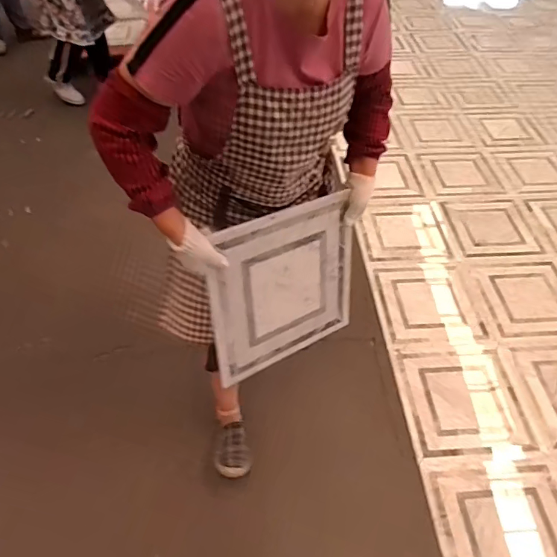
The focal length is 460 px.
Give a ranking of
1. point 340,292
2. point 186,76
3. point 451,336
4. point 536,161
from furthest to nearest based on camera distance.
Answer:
point 536,161, point 451,336, point 340,292, point 186,76

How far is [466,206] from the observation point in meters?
2.23

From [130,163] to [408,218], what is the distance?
161.4 centimetres

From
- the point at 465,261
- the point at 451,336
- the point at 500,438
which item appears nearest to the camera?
the point at 500,438

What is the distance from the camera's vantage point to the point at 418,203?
2.24 meters

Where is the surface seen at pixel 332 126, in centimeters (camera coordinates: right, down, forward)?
(10.5, -29.5, 90.5)

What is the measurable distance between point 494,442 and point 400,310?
0.54 metres

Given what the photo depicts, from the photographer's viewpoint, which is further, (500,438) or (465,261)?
(465,261)

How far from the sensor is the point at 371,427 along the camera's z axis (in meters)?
1.42

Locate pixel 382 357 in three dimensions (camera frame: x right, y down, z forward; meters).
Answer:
(0.364, 0.275, 1.627)

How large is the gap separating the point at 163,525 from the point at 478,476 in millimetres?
917

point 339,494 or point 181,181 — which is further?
point 339,494

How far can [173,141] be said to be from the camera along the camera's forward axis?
1.03m

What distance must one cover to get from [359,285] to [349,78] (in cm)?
107.5

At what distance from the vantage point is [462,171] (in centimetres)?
239.0

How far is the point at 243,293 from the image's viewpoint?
3.447 ft

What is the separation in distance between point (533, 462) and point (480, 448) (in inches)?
6.13

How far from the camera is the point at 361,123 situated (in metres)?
1.04

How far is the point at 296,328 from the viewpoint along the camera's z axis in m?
1.20

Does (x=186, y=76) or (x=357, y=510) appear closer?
(x=186, y=76)

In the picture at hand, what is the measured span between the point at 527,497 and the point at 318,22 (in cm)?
138.0

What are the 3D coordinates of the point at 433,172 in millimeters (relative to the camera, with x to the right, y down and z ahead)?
(795, -547, 2389)

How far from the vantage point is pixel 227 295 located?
1024 millimetres
